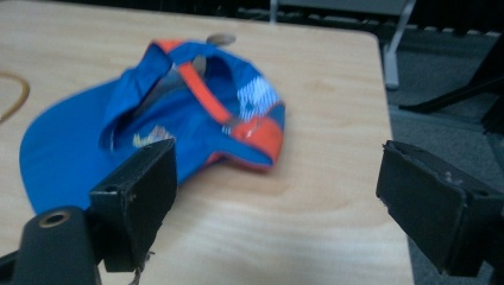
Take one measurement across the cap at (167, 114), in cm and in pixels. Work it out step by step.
True span ≈ 23.9 cm
Edges: (21, 144), (276, 92)
Apparent span = √((276 - 21)² + (144 - 92)²) = 260 px
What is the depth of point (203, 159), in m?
0.20
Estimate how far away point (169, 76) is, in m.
0.31
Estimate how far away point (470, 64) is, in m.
1.49
